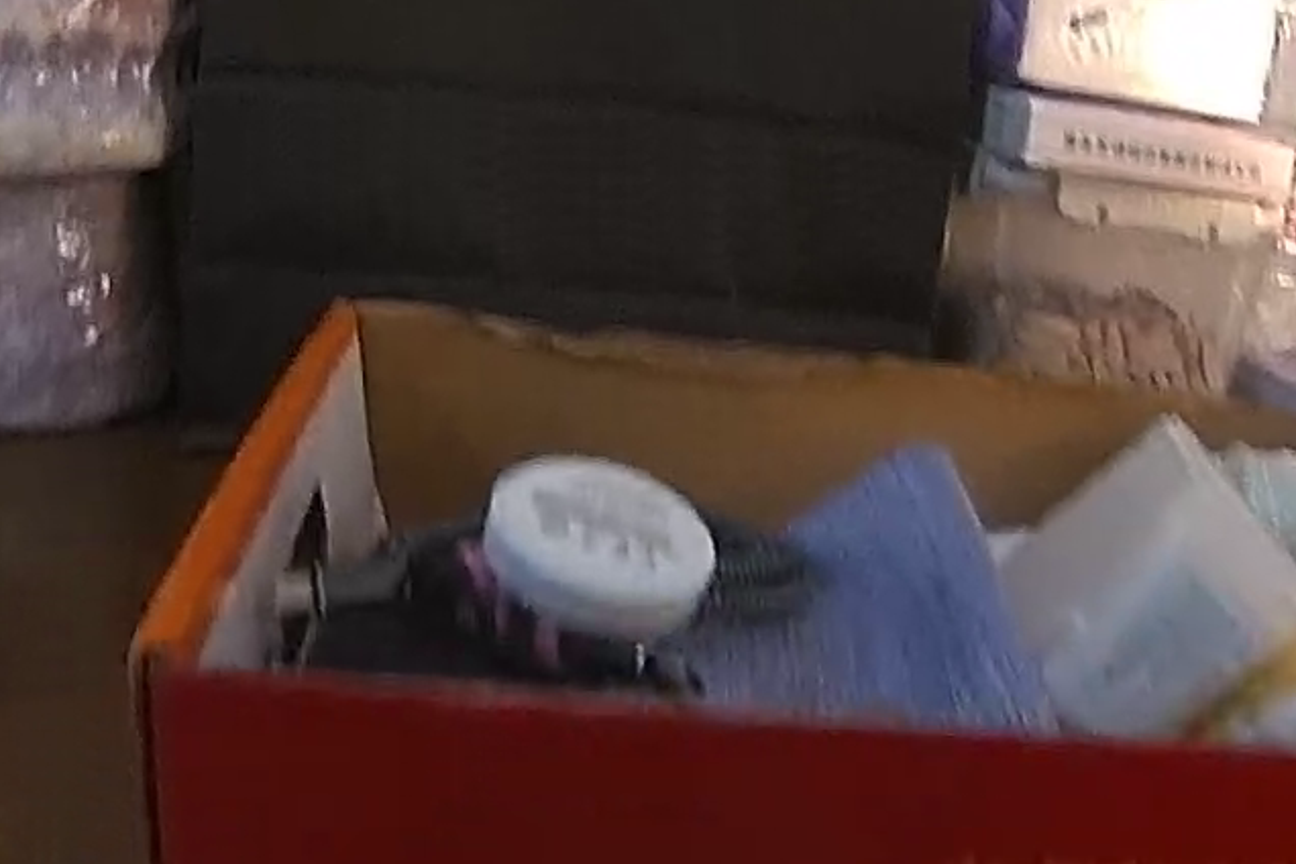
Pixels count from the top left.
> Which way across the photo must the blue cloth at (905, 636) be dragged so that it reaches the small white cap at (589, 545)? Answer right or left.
left
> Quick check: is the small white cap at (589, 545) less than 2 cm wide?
no
